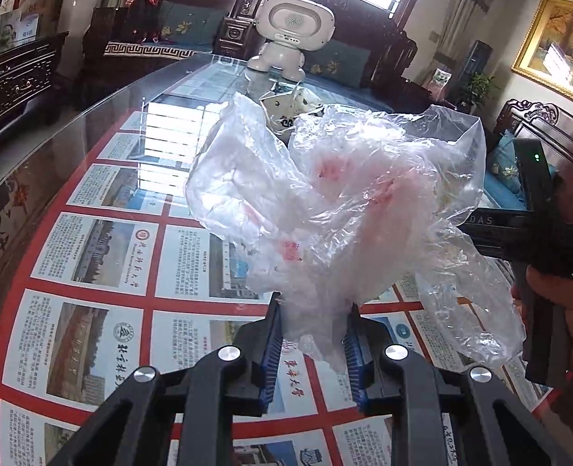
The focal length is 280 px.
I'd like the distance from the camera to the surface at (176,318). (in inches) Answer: Estimated at 6.5 in.
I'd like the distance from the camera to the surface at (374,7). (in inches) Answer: Estimated at 58.0 in.
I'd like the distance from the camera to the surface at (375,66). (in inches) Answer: Estimated at 69.0 in.
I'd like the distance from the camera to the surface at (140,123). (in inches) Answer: Estimated at 13.3 in.
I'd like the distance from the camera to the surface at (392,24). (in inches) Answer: Estimated at 60.7 in.
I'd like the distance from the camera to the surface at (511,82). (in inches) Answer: Estimated at 55.2 in.
